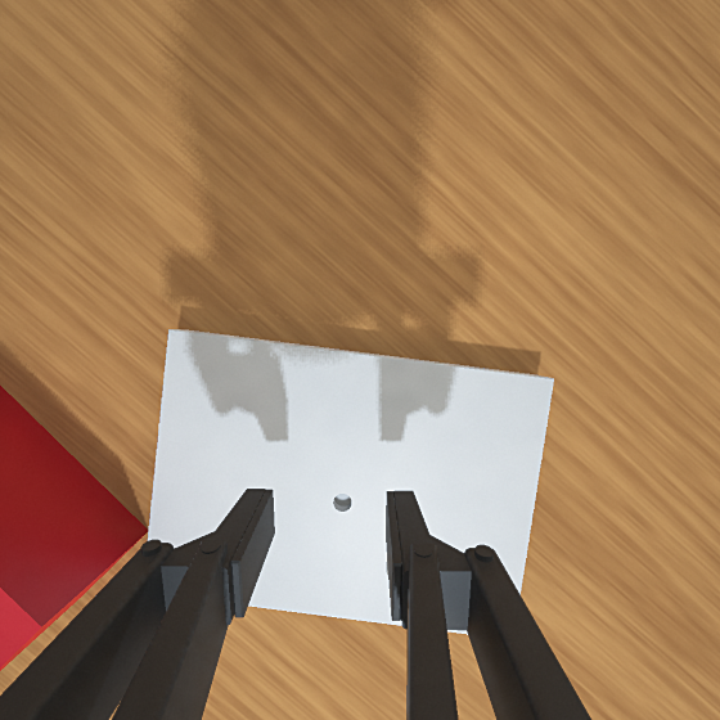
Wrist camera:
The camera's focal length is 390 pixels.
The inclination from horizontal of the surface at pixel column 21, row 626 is 0°.
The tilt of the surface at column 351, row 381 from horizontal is 0°.
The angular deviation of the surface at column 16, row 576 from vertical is 0°.
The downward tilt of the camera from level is 87°.
